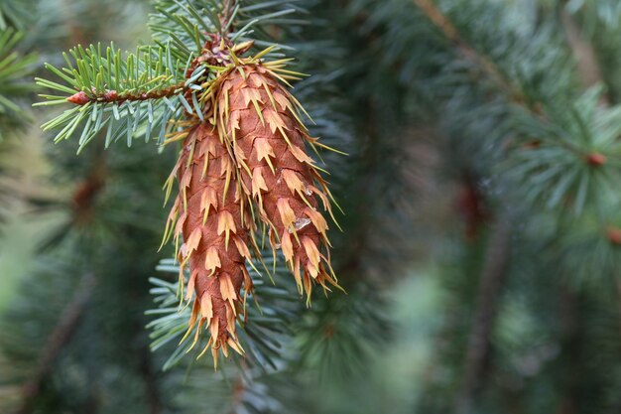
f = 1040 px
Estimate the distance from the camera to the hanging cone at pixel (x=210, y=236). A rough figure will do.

In this image, the depth of the hanging cone at pixel (x=210, y=236) is roughly 313 mm.

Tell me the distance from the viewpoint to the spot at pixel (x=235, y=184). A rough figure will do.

The spot at pixel (x=235, y=184) has a depth from the camera of 317 mm.

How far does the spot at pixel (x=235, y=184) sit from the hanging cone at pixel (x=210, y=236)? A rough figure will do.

The Euclidean distance from the hanging cone at pixel (x=210, y=236) to the spot at pixel (x=235, y=184) measures 18 mm.

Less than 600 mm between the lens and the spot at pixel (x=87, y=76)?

Yes

